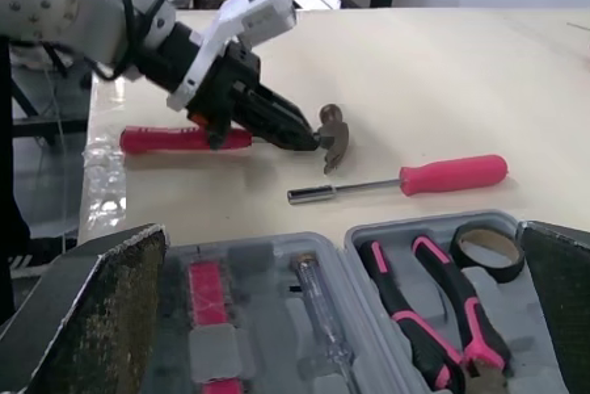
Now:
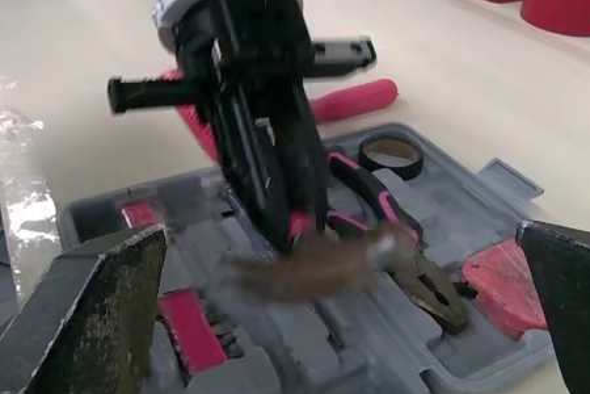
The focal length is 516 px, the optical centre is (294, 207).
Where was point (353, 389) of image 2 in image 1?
out of view
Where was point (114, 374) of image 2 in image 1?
on the gripper
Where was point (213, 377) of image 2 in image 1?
out of view
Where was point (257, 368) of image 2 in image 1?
out of view
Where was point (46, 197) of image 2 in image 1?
hidden
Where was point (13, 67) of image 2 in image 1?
[124, 89]
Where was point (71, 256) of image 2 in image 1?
on the gripper
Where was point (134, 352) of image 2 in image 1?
on the gripper
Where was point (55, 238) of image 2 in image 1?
hidden
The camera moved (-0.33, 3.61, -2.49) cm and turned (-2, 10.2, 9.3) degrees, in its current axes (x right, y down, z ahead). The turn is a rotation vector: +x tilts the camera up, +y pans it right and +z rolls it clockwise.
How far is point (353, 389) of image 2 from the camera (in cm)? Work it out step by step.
Same point in image 1: out of view, so can't triangulate
Depth ≈ 21.6 cm
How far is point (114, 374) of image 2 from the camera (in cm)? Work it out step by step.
Same point in image 1: it moves with the camera, so can't triangulate
Depth ≈ 7.4 cm
